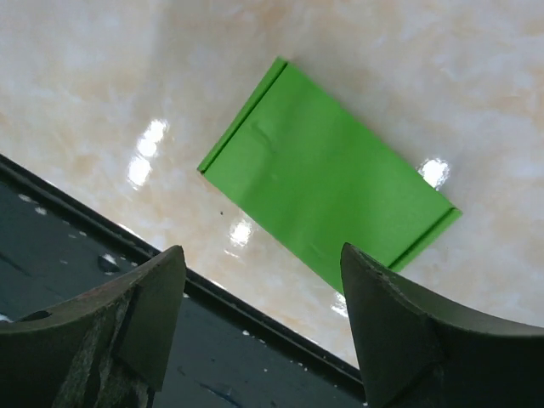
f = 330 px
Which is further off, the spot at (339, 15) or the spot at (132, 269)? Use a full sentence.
Of the spot at (339, 15) and the spot at (132, 269), the more remote from the camera is the spot at (132, 269).

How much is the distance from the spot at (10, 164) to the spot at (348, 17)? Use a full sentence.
In the real scene, the spot at (10, 164) and the spot at (348, 17) are separated by 10.6 in, point to point.

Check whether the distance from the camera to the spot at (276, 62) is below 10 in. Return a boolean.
true

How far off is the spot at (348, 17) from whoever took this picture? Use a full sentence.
Relative to the camera, the spot at (348, 17) sits at a depth of 7.4 in.

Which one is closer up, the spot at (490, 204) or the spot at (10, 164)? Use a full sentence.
Between the spot at (490, 204) and the spot at (10, 164), the one that comes first in depth is the spot at (490, 204).

